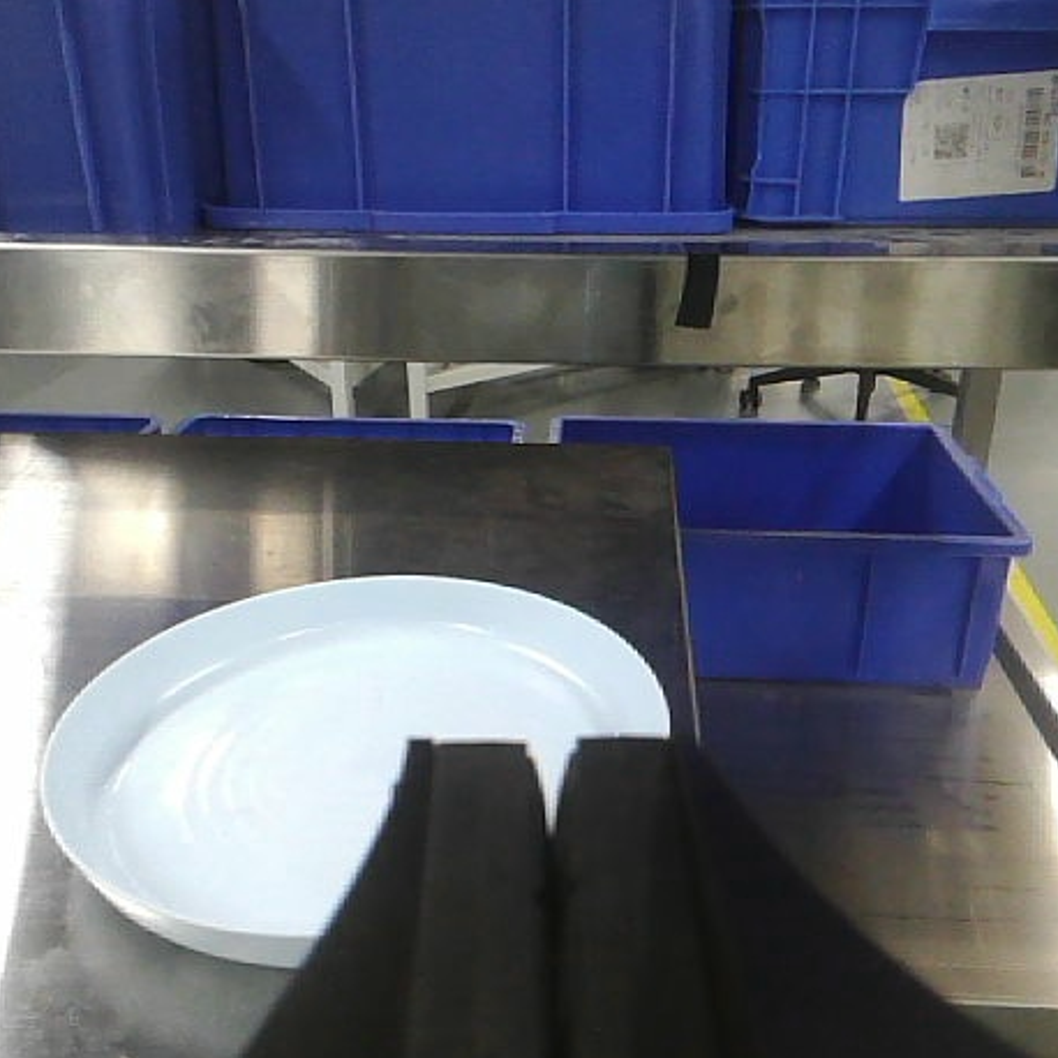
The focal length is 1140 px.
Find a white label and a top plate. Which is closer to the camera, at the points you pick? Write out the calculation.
White label: at (985, 137), depth ~ 73.1 cm
Top plate: at (218, 772), depth ~ 35.4 cm
Comparison: 35.4 < 73.1
Closer to the camera: top plate
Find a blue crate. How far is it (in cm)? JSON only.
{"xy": [851, 548], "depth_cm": 109.5}
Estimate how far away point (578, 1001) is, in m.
0.082
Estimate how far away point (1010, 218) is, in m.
0.750
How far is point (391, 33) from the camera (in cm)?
72.1
